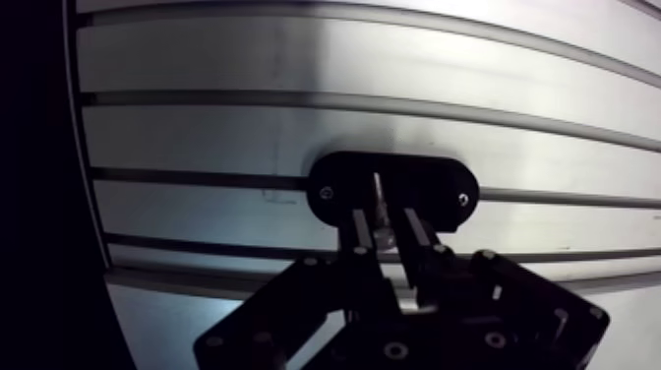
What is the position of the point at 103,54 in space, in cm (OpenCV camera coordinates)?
(-12.6, -8.0, 18.8)

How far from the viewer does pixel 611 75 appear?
0.188 meters

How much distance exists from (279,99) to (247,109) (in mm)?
19

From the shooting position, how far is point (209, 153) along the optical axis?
215mm

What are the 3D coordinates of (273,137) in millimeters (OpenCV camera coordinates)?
(-24, -29, 211)

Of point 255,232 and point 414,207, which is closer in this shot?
point 414,207

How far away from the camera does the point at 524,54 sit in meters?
0.188

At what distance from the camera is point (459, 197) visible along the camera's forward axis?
0.699 feet

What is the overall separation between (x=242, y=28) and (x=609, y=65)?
0.787 feet

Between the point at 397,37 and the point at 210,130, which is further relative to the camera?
the point at 210,130

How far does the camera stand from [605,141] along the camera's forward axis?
21.2cm

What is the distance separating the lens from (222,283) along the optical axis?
24.8cm

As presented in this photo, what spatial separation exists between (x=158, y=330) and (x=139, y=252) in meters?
0.064

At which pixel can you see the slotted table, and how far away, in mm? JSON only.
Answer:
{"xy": [237, 128], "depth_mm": 209}

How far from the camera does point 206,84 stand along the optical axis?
0.198 metres

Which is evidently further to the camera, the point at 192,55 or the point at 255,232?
the point at 255,232

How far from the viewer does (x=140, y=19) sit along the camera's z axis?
18.5 centimetres

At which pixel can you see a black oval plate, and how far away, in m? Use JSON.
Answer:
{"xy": [439, 189], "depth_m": 0.212}

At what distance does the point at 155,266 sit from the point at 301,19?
19.1cm
